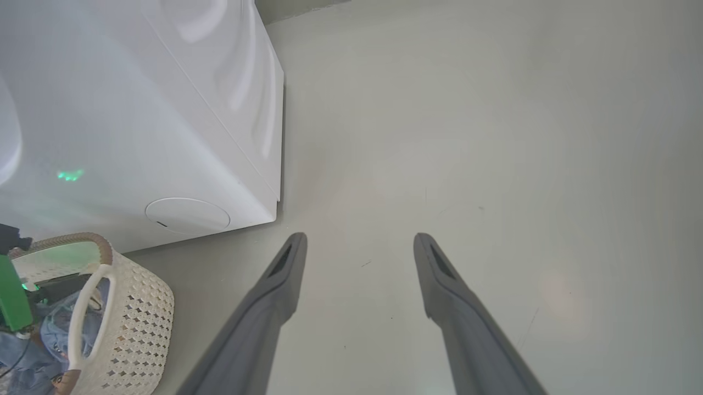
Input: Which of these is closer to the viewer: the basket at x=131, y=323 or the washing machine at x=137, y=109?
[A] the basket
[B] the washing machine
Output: B
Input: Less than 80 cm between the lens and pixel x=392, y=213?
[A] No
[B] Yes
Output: B
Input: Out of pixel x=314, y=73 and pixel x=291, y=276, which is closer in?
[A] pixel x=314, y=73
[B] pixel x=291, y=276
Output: B
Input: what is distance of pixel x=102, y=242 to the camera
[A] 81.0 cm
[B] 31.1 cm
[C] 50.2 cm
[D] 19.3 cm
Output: B
